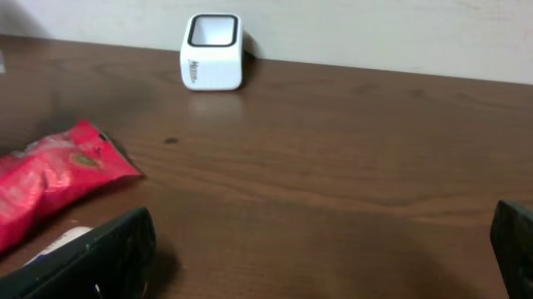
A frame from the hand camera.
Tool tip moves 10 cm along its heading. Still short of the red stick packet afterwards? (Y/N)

Y.

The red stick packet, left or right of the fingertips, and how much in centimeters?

Left by 23.3 cm.

